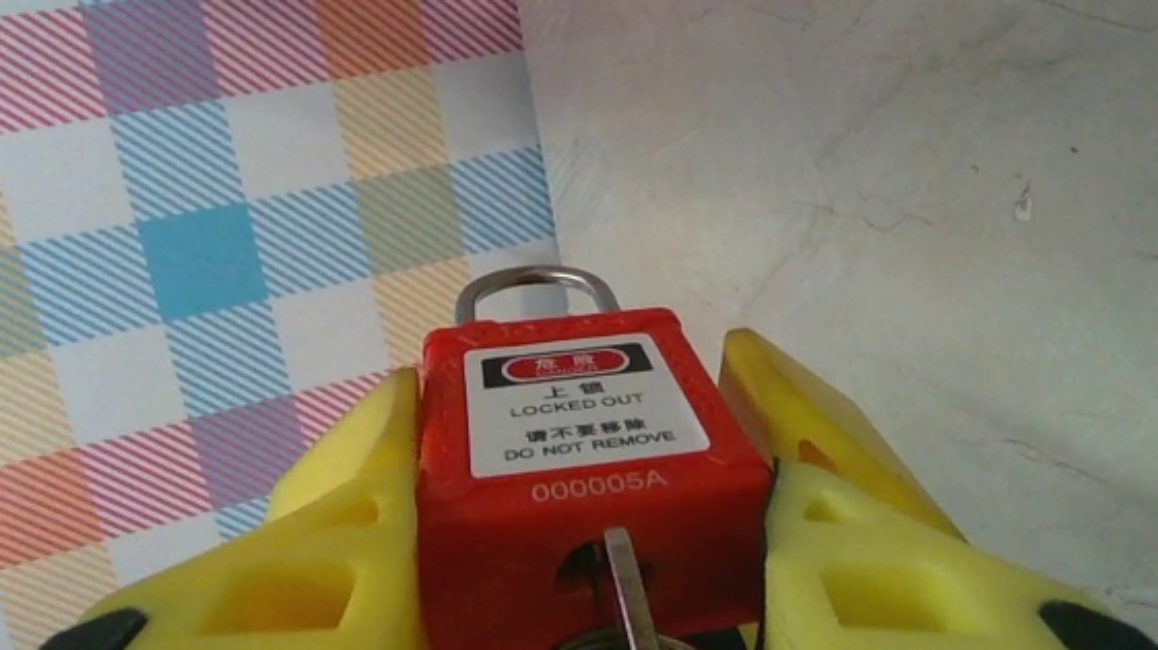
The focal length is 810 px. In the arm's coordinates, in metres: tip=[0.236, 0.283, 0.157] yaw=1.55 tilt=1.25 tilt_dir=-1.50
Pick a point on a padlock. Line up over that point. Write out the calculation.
Padlock: at (591, 510)
Where the gripper would land: (809, 455)
Error right in the picture ≈ 0.007 m (as if seen from straight overhead; perspective puts the point's pixel left of the landing spot)
Error up in the picture ≈ 0.010 m (as if seen from straight overhead; perspective puts the point's pixel below the landing spot)
Picture right, in the arm's axes = (cos(yaw), sin(yaw)) = (cos(1.55), sin(1.55)) = (0.021, 1.000)
Picture up, in the arm's axes = (-sin(yaw), cos(yaw)) = (-1.000, 0.021)
Move = error right × picture right + error up × picture up = 0.007 × (0.021, 1.000) + 0.010 × (-1.000, 0.021) = (-0.010, 0.007) m
New position = tip + move = (0.236, 0.283) + (-0.010, 0.007) = (0.226, 0.290) m
Distance to move = √((-0.010)² + 0.007²) = 0.012 m
Already lined up (within 0.02 m)? 0.012 < 0.02, so yes
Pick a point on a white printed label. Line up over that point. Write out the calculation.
White printed label: at (585, 407)
Where the gripper would land: (809, 455)
Error right in the picture ≈ -0.007 m
Error up in the picture ≈ 0.010 m
Picture right, in the arm's axes = (cos(yaw), sin(yaw)) = (cos(1.55), sin(1.55)) = (0.021, 1.000)
Picture up, in the arm's axes = (-sin(yaw), cos(yaw)) = (-1.000, 0.021)
Move = error right × picture right + error up × picture up = -0.007 × (0.021, 1.000) + 0.010 × (-1.000, 0.021) = (-0.010, -0.007) m
New position = tip + move = (0.236, 0.283) + (-0.010, -0.007) = (0.226, 0.276) m
Distance to move = √((-0.010)² + (-0.007)²) = 0.012 m
Already lined up (within 0.02 m)? 0.012 < 0.02, so yes
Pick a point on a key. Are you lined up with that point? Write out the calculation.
Key: at (626, 582)
Where the gripper would land: (809, 455)
Error right in the picture ≈ 0.013 m (as if seen from straight overhead; perspective puts the point's pixel left of the landing spot)
Error up in the picture ≈ 0.006 m (as if seen from straight overhead; perspective puts the point's pixel below the landing spot)
Picture right, in the arm's axes = (cos(yaw), sin(yaw)) = (cos(1.55), sin(1.55)) = (0.021, 1.000)
Picture up, in the arm's axes = (-sin(yaw), cos(yaw)) = (-1.000, 0.021)
Move = error right × picture right + error up × picture up = 0.013 × (0.021, 1.000) + 0.006 × (-1.000, 0.021) = (-0.006, 0.013) m
New position = tip + move = (0.236, 0.283) + (-0.006, 0.013) = (0.230, 0.296) m
Distance to move = √((-0.006)² + 0.013²) = 0.014 m
Lined up (within 0.02 m)? 0.014 < 0.02, so yes
